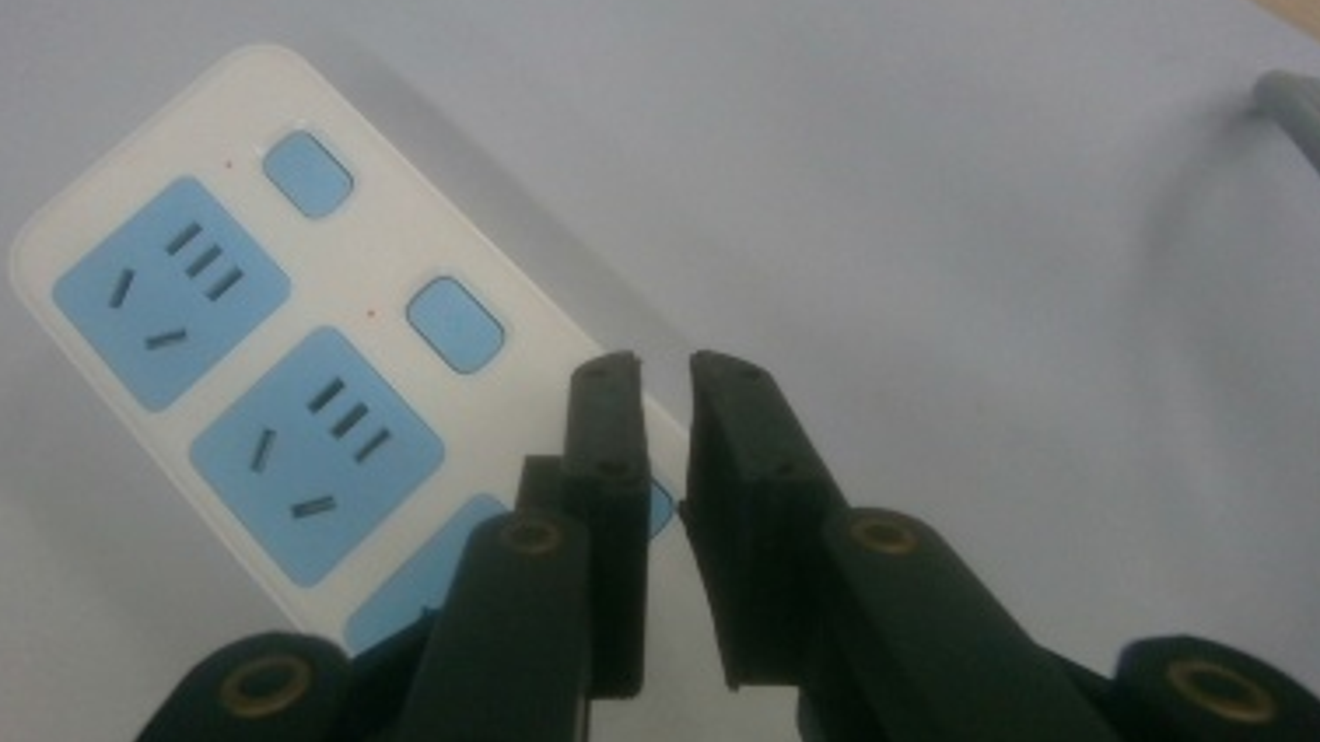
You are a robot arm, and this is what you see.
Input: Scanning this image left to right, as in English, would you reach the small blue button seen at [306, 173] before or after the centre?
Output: Before.
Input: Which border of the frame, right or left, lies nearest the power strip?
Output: Left.
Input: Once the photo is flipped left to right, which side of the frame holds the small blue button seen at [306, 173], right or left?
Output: Right.
